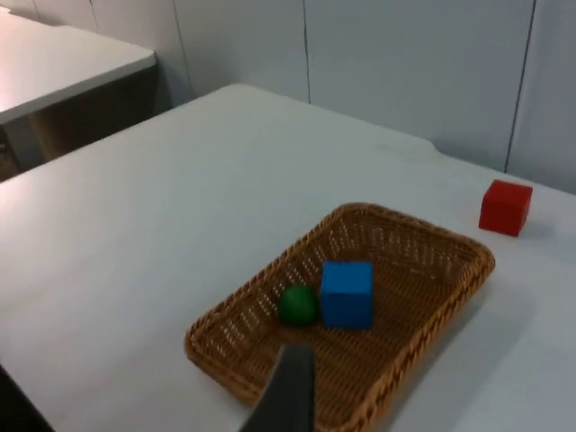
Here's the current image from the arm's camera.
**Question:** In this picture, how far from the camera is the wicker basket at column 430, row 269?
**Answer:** It's about 0.63 m away.

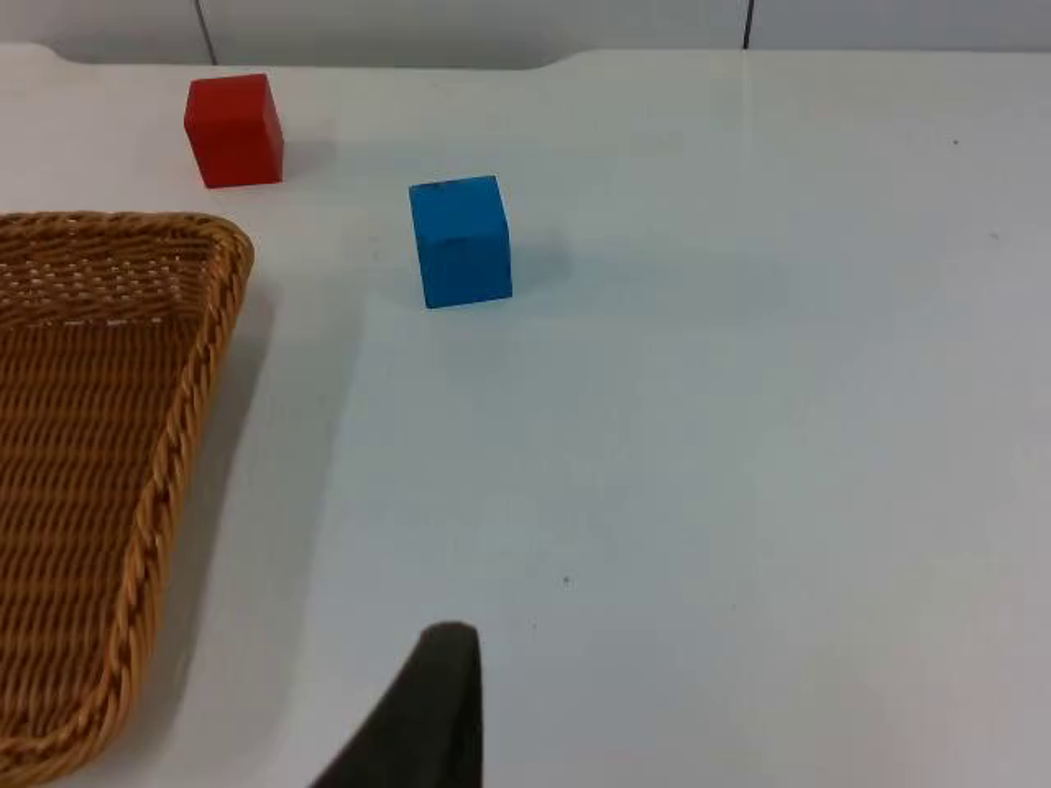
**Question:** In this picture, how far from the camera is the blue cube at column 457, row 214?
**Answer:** It's about 0.53 m away.

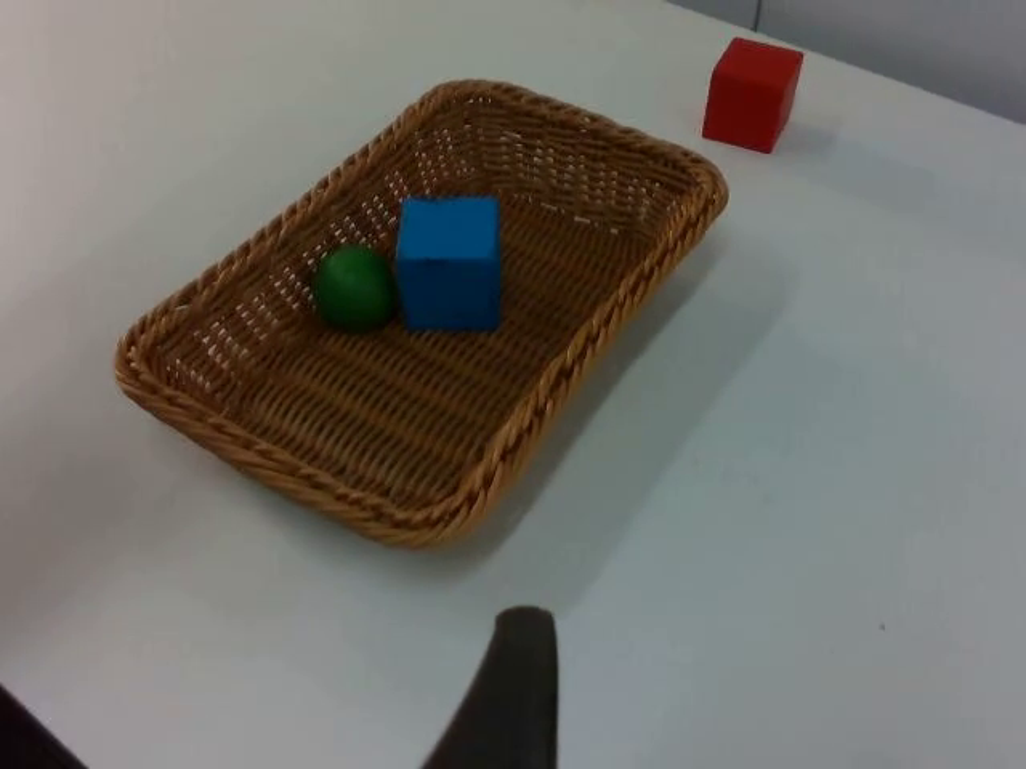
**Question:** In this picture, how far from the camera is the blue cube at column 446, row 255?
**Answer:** It's about 0.49 m away.

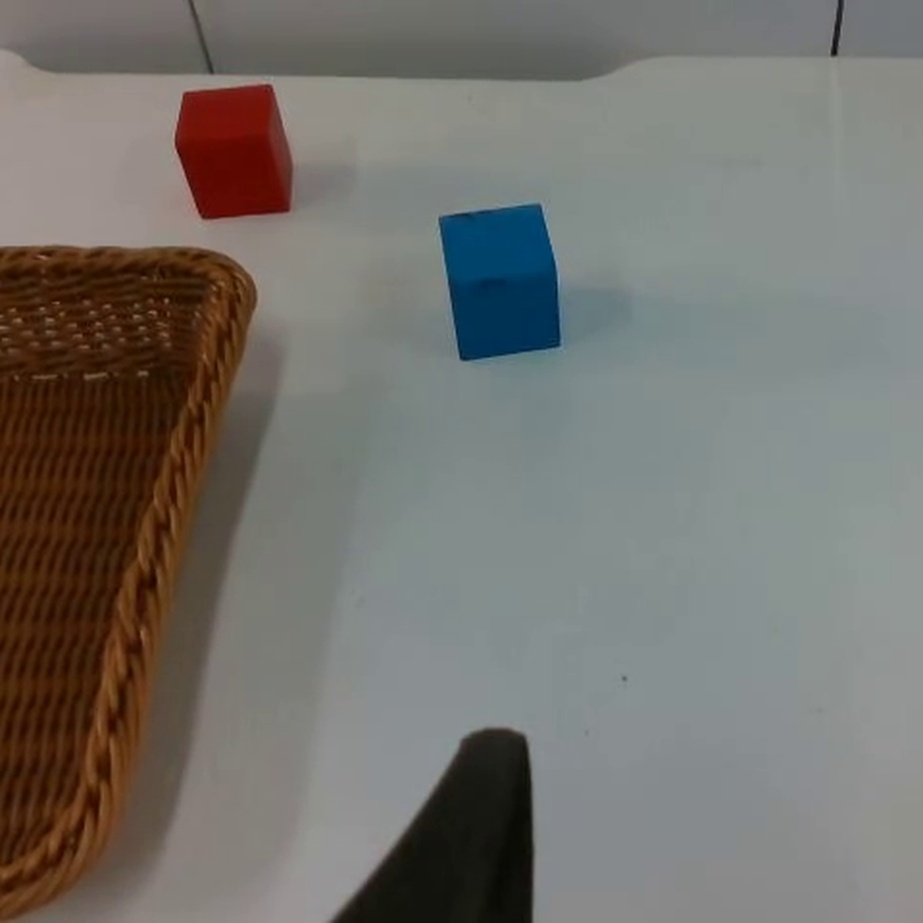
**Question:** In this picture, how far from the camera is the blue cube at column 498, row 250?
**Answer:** It's about 0.53 m away.

